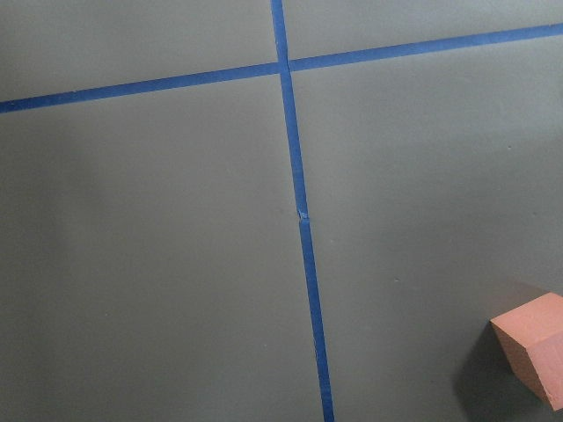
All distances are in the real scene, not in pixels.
Going straight from point (306, 126) to point (167, 252) covers 0.169 meters.
The distance from the camera to point (253, 60) comes out to 0.358 meters.
The depth at point (167, 252) is 0.372 meters.
The distance from the camera to point (29, 270) comes out to 0.374 meters.
In this image, the depth of point (306, 126) is roughly 0.363 meters.
